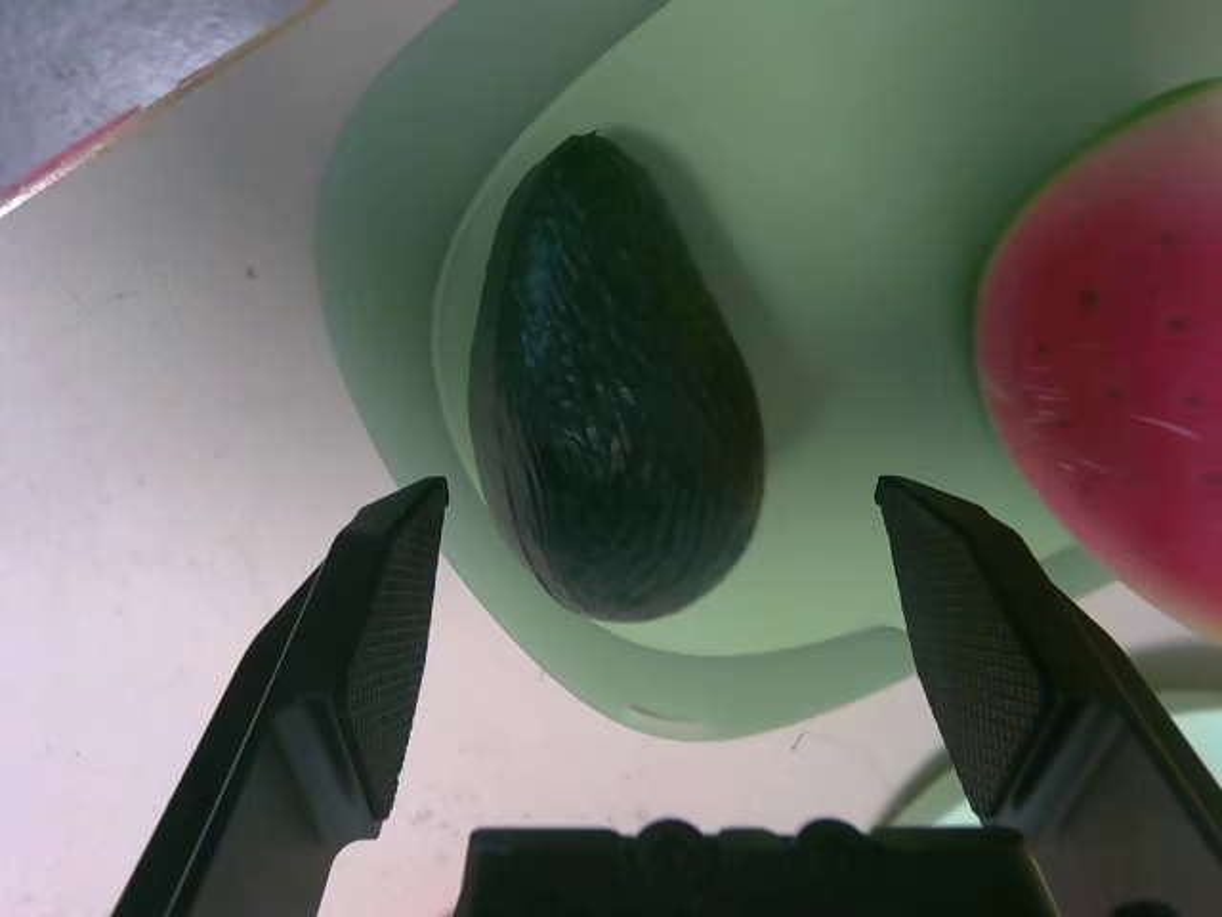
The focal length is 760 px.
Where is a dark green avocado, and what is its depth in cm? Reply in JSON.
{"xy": [611, 400], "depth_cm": 13.7}
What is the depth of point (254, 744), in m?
0.074
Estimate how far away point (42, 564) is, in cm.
18.3
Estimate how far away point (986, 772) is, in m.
0.086
